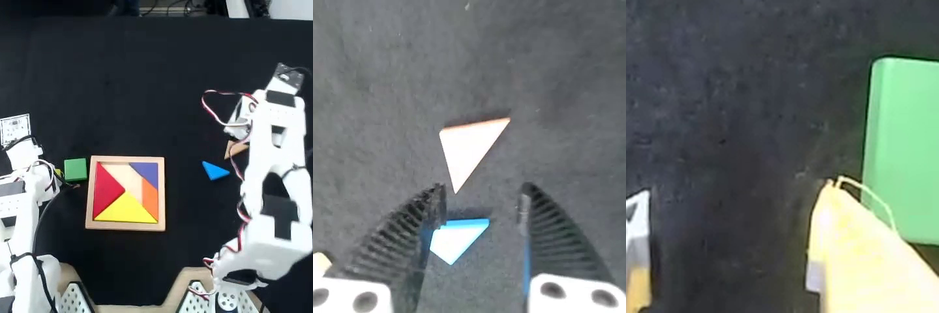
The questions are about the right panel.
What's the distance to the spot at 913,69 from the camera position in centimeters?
Roughly 13.6 cm.
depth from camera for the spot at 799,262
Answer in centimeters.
Roughly 14.1 cm.
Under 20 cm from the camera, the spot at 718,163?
Yes.
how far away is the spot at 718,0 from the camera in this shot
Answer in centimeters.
Roughly 13.6 cm.
